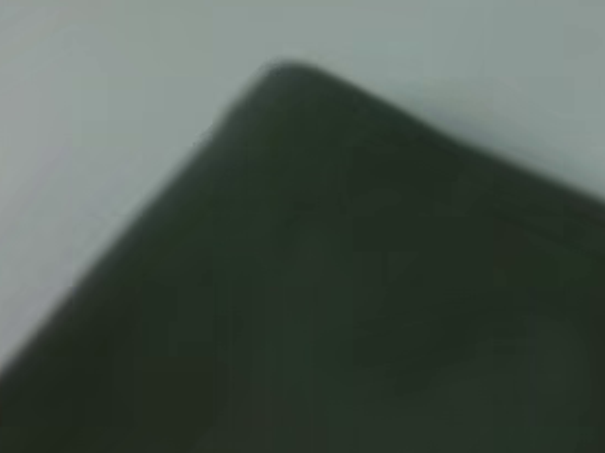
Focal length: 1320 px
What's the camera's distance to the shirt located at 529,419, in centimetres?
27.4 centimetres
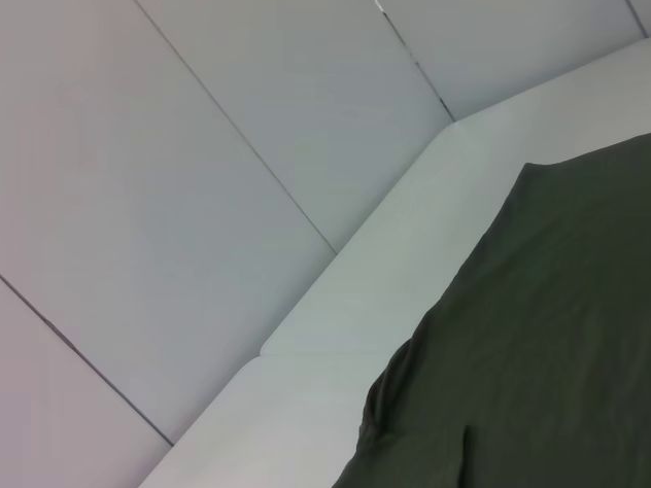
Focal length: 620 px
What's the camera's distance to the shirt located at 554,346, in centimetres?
48.6 centimetres
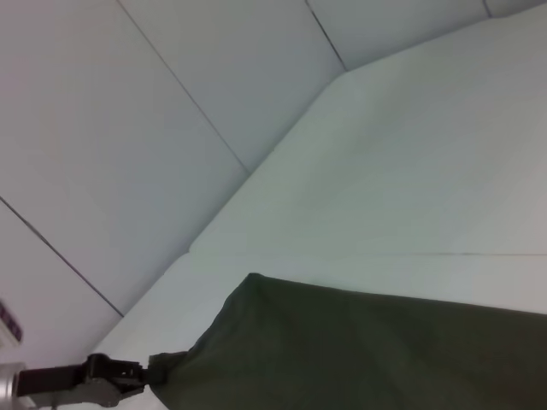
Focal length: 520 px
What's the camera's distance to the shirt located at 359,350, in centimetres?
49.9 centimetres
